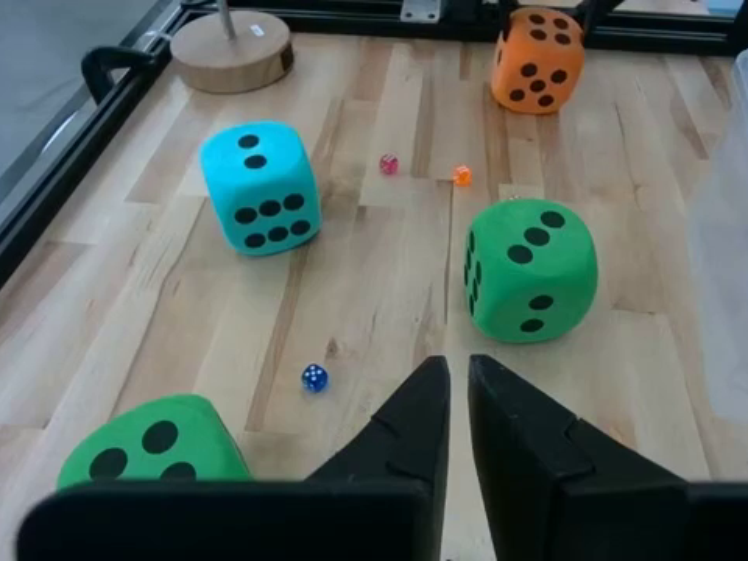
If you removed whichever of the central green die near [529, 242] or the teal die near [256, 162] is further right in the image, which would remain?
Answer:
the teal die
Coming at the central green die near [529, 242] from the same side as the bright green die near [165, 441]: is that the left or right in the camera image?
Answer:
left
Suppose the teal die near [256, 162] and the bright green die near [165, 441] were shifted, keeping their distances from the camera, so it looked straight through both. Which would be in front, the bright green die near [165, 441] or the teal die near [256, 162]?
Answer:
the bright green die
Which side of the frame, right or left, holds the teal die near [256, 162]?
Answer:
left
